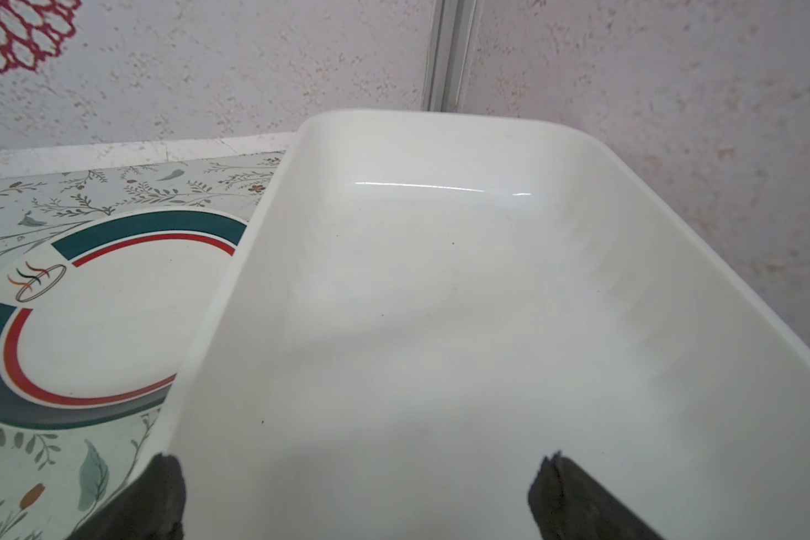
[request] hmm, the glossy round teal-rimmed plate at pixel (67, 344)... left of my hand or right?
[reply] Left.
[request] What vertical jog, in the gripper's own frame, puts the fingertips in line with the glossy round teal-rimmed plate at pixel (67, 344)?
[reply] Down: 51mm.
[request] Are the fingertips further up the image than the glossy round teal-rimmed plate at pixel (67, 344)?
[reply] No.
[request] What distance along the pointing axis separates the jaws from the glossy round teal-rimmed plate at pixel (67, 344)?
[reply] Around 120mm.
